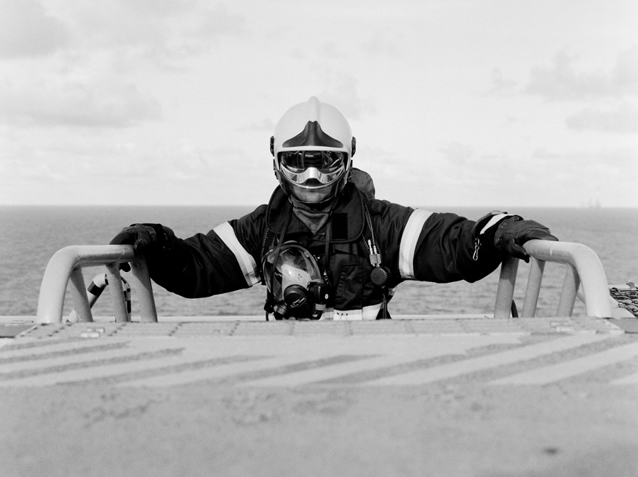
how far apart the white helmet at <313, 151> and the breathing mask at <294, 283>
Answer in feet. Answer in a sentence.
Answer:
The direct distance between the white helmet at <313, 151> and the breathing mask at <294, 283> works out to 1.4 feet.
how far apart the black glove at <519, 235> and the dark protective jacket at <345, 249>
Answer in feet. Answer in a sentence.
Answer:
The direct distance between the black glove at <519, 235> and the dark protective jacket at <345, 249> works out to 2.0 feet.
how far apart the surface at <257, 402> and the surface at <377, 377>
Answer in feet. Answer in a sentence.
Answer:
The direct distance between the surface at <257, 402> and the surface at <377, 377> works out to 0.8 feet.
how far apart the surface at <1, 374> and the surface at <303, 147>
Answer in feet. Answer in a sentence.
Answer:
The direct distance between the surface at <1, 374> and the surface at <303, 147> works out to 4.5 feet.
Is the dark protective jacket further back in the scene than the surface at <257, 402>?
Answer:
Yes.
Is the gap between the camera and the black glove at <519, 235> smaller than 18 feet?
Answer:
Yes.
